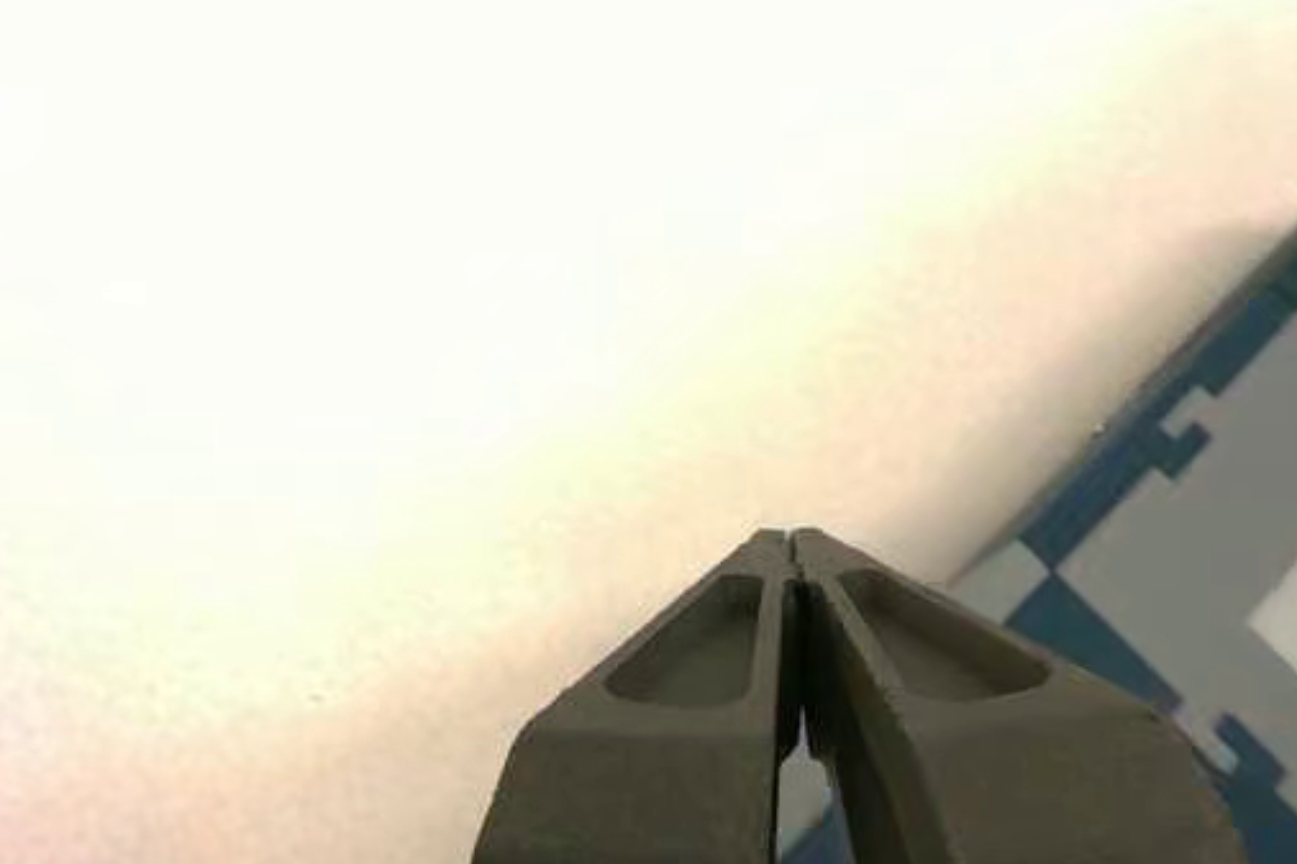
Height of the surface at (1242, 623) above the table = 0.087 metres
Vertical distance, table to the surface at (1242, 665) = 0.087 metres
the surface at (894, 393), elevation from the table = 0.000 metres
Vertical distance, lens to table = 0.317 metres
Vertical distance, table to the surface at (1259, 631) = 0.087 metres
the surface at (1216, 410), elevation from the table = 0.087 metres
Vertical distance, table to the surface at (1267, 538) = 0.087 metres
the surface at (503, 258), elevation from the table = 0.000 metres
